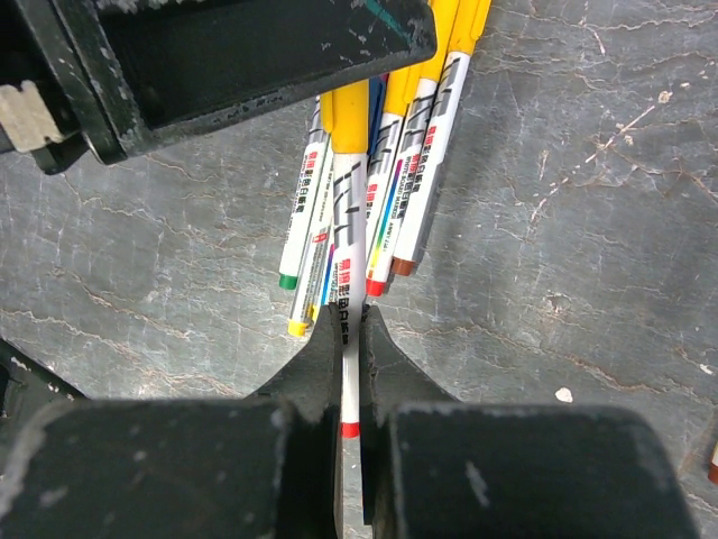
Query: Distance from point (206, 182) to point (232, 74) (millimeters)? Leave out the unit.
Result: 158
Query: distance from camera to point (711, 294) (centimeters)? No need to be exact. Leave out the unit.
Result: 17
